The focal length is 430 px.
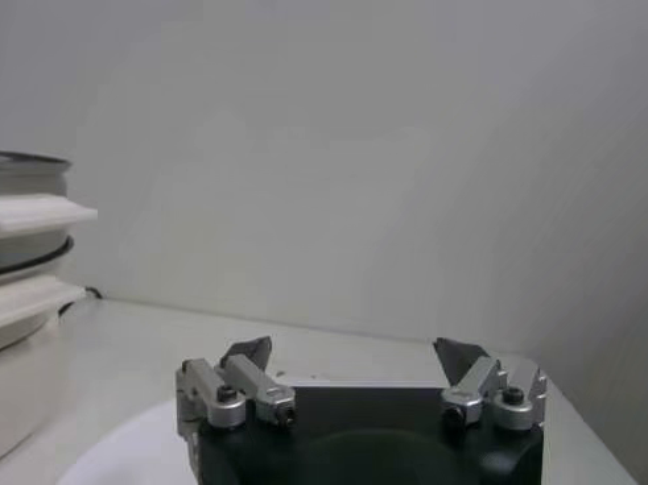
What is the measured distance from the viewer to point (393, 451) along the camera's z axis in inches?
5.04

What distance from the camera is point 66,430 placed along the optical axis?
1.211 feet

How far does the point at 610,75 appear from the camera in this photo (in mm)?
545

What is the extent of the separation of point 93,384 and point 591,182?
652 mm

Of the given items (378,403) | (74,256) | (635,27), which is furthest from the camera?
(74,256)

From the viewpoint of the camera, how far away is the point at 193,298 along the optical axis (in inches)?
26.33

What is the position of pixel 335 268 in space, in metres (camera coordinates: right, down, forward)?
(0.018, 0.038, 0.634)

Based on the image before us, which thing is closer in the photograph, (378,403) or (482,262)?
(378,403)

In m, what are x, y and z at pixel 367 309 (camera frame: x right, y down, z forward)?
(0.065, 0.099, 0.639)

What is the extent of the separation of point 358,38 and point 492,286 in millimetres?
391

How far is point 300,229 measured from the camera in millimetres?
631

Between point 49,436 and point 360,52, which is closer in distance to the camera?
point 49,436

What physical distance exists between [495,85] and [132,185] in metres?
0.536

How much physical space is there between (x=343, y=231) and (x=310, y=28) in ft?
0.918

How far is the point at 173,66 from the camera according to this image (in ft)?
2.042

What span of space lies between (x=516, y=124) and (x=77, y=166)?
643 millimetres

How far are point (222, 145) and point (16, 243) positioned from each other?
36.4 cm

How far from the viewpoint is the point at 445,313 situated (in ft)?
2.056

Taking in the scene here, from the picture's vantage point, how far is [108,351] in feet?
1.695

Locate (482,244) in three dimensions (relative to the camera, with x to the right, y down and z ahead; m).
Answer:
(0.224, 0.003, 0.603)

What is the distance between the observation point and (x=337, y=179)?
61.2 cm

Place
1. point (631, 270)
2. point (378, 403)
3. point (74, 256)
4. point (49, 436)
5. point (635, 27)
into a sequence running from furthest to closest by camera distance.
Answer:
point (74, 256), point (631, 270), point (635, 27), point (49, 436), point (378, 403)

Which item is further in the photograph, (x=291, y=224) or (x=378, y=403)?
(x=291, y=224)
